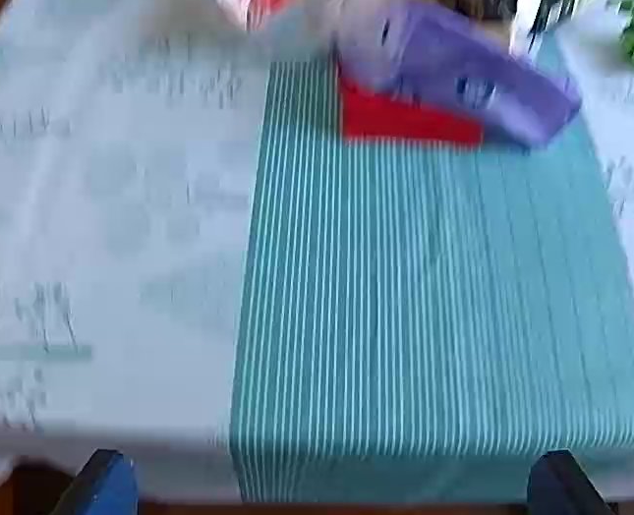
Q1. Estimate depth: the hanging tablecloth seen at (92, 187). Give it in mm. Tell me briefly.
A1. The camera sees the hanging tablecloth seen at (92, 187) at a depth of 327mm.

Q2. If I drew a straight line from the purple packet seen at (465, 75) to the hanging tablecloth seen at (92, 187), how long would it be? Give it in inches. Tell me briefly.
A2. From the purple packet seen at (465, 75) to the hanging tablecloth seen at (92, 187) it is 8.7in.

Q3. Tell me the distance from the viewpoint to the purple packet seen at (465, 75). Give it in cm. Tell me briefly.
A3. In this image, the depth of the purple packet seen at (465, 75) is roughly 33.3cm.

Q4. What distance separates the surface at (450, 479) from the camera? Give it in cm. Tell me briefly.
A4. Seen from the camera, the surface at (450, 479) lies at a depth of 29.6cm.

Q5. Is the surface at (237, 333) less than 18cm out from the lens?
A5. no

